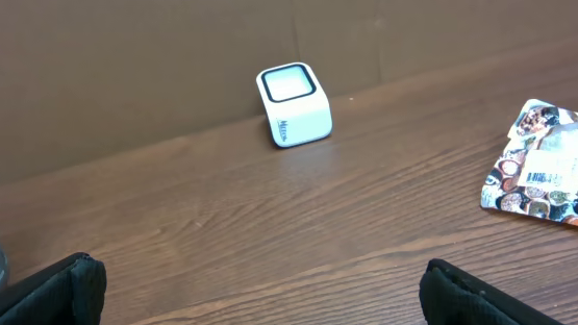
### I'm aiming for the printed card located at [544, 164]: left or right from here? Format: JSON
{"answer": "right"}

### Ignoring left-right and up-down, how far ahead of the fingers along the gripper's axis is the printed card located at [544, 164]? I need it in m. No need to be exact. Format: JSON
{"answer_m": 0.20}

